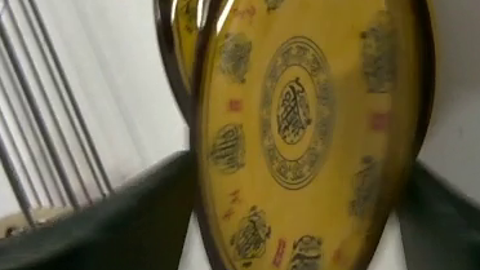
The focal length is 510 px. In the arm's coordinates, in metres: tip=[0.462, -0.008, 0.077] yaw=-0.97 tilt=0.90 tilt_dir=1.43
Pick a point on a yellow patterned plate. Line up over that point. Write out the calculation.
Yellow patterned plate: pixel (302, 103)
Spot straight below the gripper: (294, 164)
Error right in the picture ~ -0.001 m
Error up in the picture ~ 0.016 m
Picture right, in the arm's axes = (cos(yaw), sin(yaw)) = (cos(-0.97), sin(-0.97)) = (0.565, -0.825)
Picture up, in the arm's axes = (-sin(yaw), cos(yaw)) = (0.825, 0.565)
Move = error right * picture right + error up * picture up = -0.001 * (0.565, -0.825) + 0.016 * (0.825, 0.565) = (0.013, 0.010) m
Target = tip + move = (0.462, -0.008) + (0.013, 0.010) = (0.475, 0.002) m
Length of the move = sqrt(0.013**2 + 0.010**2) = 0.016 m
Already lined up (within 0.02 m)? 0.016 < 0.02, so yes
